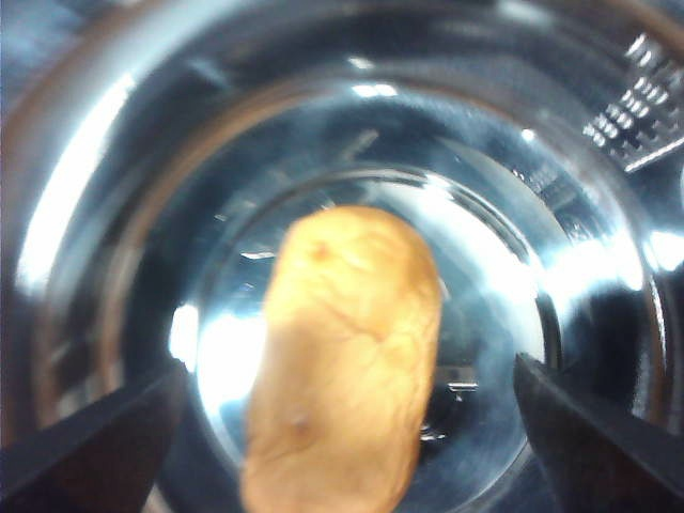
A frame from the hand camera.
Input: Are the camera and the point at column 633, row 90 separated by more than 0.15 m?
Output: no
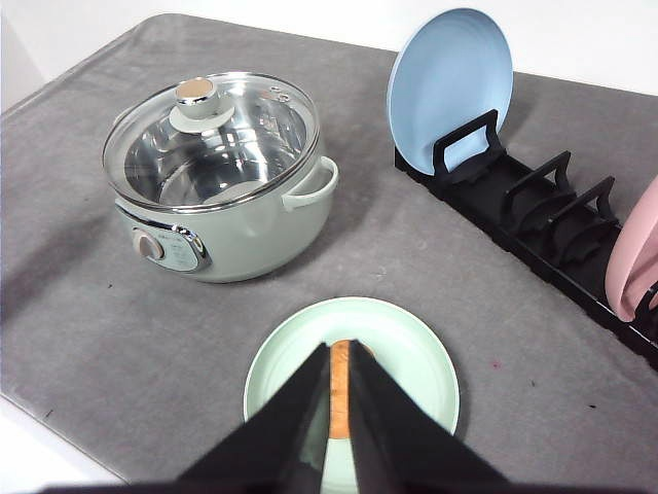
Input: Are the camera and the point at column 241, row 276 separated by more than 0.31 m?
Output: yes
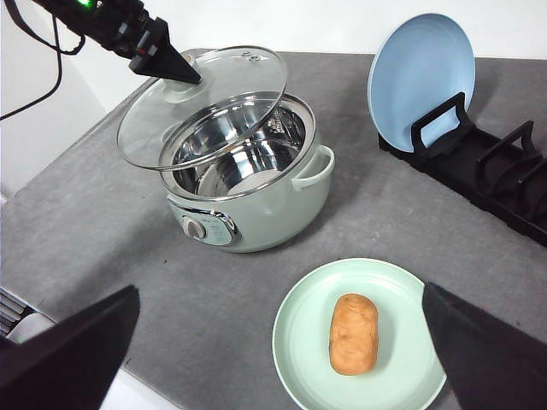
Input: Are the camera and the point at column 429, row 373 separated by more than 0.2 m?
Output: yes
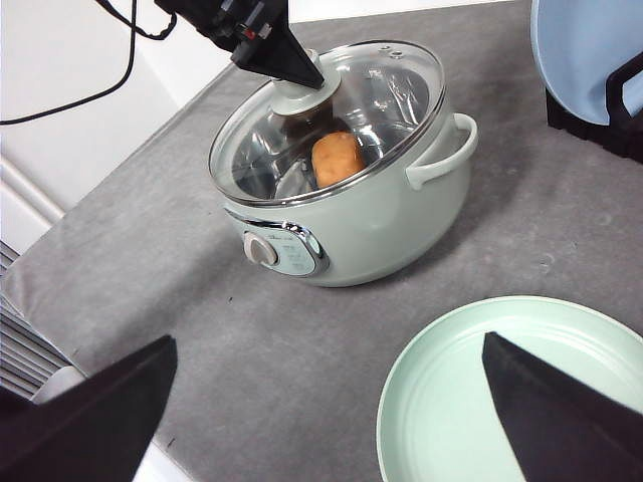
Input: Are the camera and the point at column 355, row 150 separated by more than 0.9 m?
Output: no
